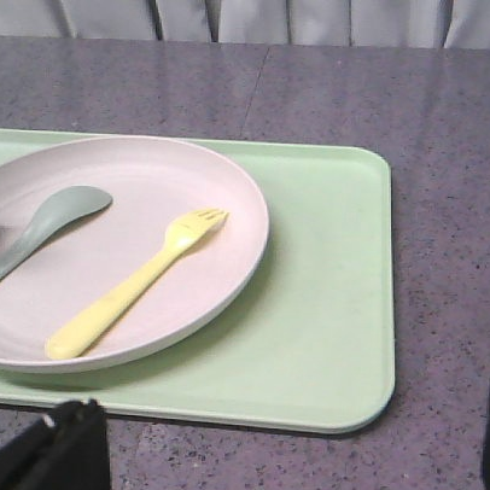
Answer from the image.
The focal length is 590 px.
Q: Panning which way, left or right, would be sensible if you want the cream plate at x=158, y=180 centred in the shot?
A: left
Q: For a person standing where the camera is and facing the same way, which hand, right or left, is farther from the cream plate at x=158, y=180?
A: right
